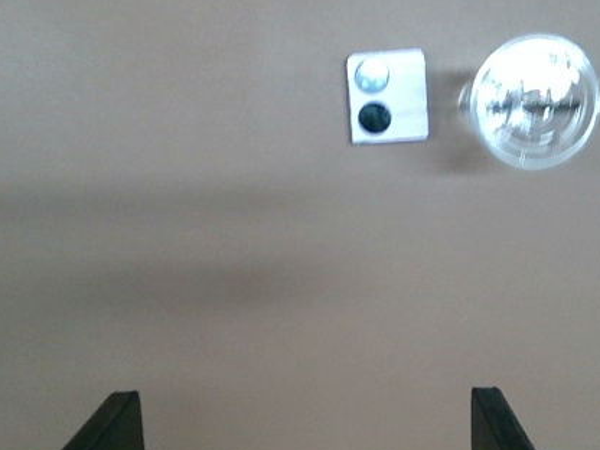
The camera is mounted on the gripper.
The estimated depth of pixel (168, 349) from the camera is 61 centimetres.
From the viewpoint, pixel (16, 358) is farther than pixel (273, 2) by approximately 9 centimetres.
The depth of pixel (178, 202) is 57 centimetres.
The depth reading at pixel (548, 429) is 59 centimetres.
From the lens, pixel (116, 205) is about 58 centimetres away.
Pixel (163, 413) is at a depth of 62 centimetres.
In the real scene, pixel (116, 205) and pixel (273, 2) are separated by 26 centimetres, point to point.
